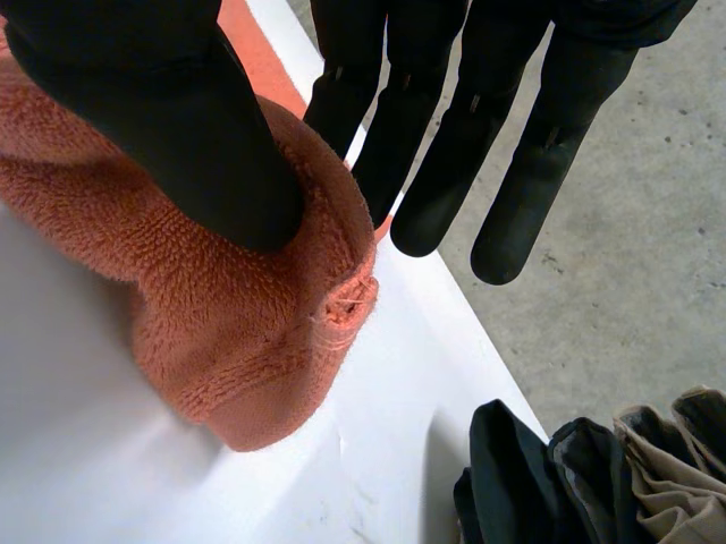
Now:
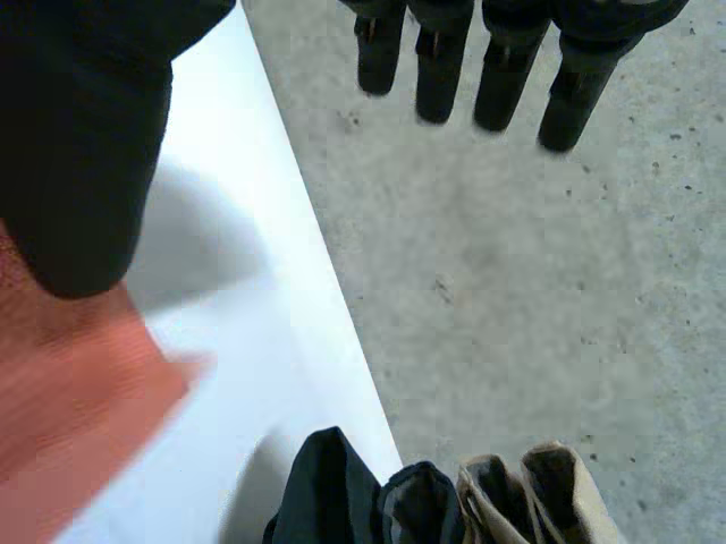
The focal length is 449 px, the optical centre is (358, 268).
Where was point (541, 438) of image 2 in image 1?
[688, 385]
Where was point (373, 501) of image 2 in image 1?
[543, 454]
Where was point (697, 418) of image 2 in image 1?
out of view
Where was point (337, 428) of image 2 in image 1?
[498, 401]
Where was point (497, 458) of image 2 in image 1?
[647, 408]
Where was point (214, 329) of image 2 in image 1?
[376, 336]
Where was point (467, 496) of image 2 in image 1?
[627, 442]
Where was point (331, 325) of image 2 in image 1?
[456, 314]
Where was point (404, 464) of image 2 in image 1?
[546, 431]
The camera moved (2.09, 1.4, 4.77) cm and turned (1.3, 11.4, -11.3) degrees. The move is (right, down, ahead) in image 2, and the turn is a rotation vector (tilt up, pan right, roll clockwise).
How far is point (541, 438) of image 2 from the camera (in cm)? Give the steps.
Match in image 1: (688, 385)
Lens distortion: small
Corrected for the turn = (688, 385) rotated by (-1.3, -11.4, 11.3) degrees = (543, 431)
Parallax in y = 431 − 438 = -7 px, too small to triangulate
Depth by eye ≈ 49.1 cm
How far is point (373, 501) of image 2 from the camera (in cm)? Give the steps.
Match in image 1: (543, 454)
Lens distortion: small
Corrected for the turn = (543, 454) rotated by (-1.3, -11.4, 11.3) degrees = (409, 479)
Parallax in x = 409 − 373 = 36 px
Pixels from centre = 409 − 358 = 51 px
Depth = (focal length × move right − pixels from centre × move ahead) / parallax = (449 × 2.09 − 51 × 4.77) / 36 = (938.41 − 243.27) / 36 = 695.14 / 36 = 19.3 cm
